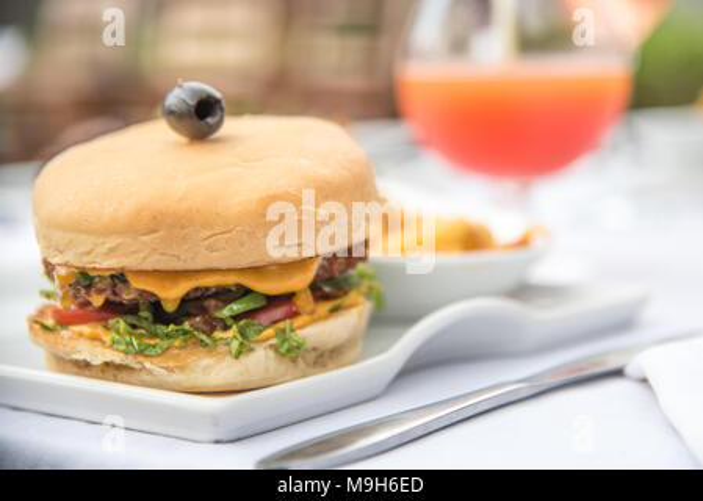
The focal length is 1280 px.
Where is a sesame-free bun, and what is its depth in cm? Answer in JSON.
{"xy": [193, 191], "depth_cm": 39.3}
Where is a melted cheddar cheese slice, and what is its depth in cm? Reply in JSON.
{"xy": [194, 279], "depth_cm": 39.7}
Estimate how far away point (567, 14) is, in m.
0.63
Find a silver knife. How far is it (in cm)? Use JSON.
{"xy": [447, 414], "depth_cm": 38.2}
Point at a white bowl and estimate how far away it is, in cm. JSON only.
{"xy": [451, 279], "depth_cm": 50.0}
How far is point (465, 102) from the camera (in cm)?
64.9
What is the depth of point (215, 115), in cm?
41.8
